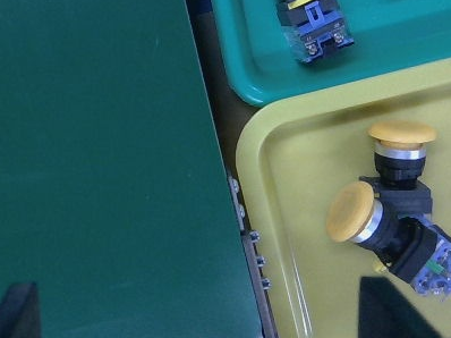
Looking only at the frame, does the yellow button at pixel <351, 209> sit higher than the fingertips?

Yes

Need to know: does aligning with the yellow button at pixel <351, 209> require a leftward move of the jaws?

No

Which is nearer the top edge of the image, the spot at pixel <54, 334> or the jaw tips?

The jaw tips

